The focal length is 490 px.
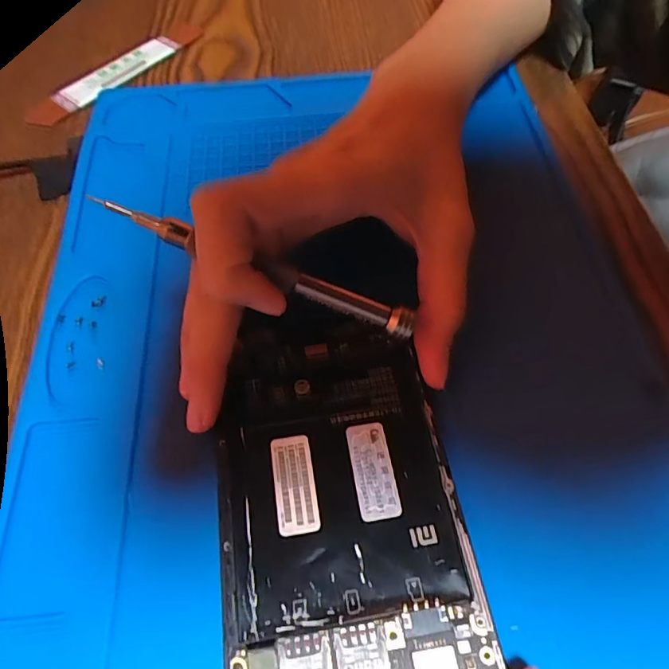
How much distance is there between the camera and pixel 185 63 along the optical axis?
284mm

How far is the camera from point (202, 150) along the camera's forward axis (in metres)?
0.245

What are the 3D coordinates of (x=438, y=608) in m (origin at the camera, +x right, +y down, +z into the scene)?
(0.029, 0.075, 0.135)

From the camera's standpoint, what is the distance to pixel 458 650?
5.05 inches

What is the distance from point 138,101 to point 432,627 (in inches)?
10.81

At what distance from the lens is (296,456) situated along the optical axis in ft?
0.525

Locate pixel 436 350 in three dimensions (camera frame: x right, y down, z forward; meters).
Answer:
(0.035, 0.005, 0.169)

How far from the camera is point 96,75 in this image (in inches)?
10.94

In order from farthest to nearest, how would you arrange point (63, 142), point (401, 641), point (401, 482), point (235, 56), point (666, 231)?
point (666, 231) → point (235, 56) → point (63, 142) → point (401, 482) → point (401, 641)

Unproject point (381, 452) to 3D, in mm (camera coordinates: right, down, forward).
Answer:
(15, 39, 160)

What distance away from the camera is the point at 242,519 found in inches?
5.90

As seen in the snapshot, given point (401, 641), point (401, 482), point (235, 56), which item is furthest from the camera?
point (235, 56)

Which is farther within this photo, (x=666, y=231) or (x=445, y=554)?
(x=666, y=231)

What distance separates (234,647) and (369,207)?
13.3cm

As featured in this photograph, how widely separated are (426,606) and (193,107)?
0.824 feet

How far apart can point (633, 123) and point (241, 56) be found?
2.179 ft

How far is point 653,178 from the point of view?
0.498 meters

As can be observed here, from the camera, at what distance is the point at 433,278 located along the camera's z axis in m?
0.174

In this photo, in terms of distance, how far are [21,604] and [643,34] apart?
0.395 meters

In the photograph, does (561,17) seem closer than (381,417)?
No

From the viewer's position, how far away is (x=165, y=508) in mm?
159

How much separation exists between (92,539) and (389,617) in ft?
0.309

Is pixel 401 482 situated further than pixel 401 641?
Yes
